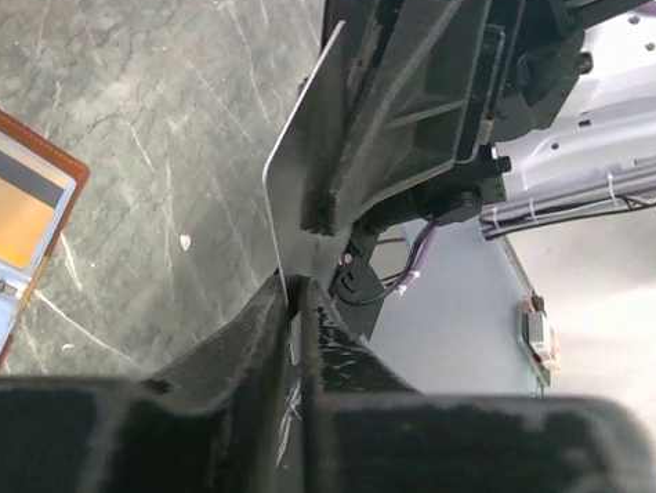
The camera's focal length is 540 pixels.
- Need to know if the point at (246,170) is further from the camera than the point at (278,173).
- Yes
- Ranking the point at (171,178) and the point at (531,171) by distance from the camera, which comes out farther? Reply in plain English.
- As for the point at (171,178) and the point at (531,171), the farther away is the point at (531,171).
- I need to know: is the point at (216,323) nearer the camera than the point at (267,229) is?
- Yes
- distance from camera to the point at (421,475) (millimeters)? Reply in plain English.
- The point at (421,475) sits 32mm from the camera.
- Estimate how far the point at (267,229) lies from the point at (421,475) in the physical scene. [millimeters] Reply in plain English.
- The distance from the point at (421,475) to the point at (267,229) is 393mm.
